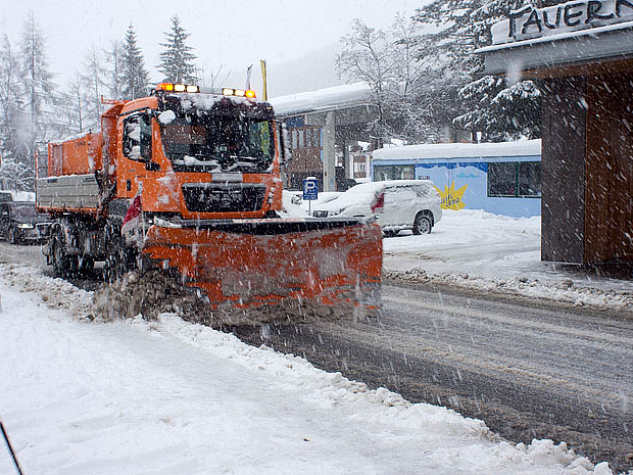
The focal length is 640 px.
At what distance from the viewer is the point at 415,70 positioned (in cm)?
4383

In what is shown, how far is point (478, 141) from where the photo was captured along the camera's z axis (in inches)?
1588

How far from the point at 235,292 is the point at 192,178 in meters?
1.95

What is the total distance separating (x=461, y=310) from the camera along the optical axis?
343 inches

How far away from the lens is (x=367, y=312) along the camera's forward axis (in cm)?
841

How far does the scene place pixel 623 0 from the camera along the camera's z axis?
32.8 feet

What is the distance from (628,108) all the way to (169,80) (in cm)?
4746

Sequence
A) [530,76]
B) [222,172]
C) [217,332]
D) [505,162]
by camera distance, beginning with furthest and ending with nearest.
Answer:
[505,162] > [530,76] > [222,172] > [217,332]

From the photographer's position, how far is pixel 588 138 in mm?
12648

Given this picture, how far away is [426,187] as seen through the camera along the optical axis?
20.5m

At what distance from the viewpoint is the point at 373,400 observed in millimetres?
4781

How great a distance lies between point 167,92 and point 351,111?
36.3m

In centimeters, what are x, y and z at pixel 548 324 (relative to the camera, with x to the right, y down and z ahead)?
(283, 106, 774)

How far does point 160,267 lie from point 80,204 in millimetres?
4676

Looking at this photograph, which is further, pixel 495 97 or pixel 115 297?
pixel 495 97

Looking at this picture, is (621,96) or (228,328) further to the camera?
(621,96)

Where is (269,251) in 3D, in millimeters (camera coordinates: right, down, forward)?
(-578, 174, 7823)

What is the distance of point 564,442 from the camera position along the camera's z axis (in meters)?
3.92

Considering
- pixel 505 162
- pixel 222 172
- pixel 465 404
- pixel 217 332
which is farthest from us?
pixel 505 162

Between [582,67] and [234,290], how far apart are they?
775cm

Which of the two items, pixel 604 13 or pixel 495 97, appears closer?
pixel 604 13

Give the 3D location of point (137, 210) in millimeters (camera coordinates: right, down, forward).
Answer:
(-2471, -366, 8901)

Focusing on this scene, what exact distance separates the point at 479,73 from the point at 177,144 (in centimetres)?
2952
